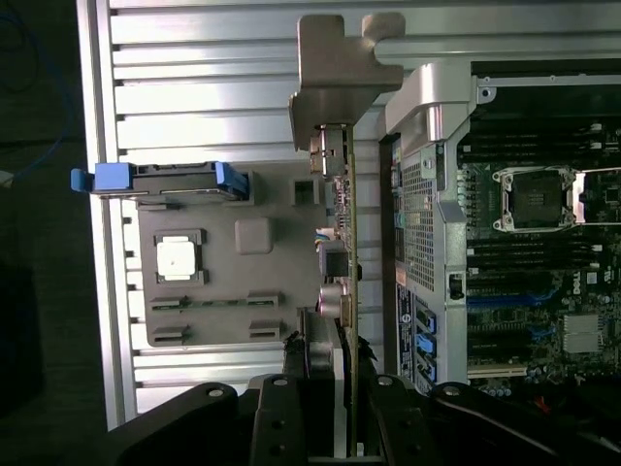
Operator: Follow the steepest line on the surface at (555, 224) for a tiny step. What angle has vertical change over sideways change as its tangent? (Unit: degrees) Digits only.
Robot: 5
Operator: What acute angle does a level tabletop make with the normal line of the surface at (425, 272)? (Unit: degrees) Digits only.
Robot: 0
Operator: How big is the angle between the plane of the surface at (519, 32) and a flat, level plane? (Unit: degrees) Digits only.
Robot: 0
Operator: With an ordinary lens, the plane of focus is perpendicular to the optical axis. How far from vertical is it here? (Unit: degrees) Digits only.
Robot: 88
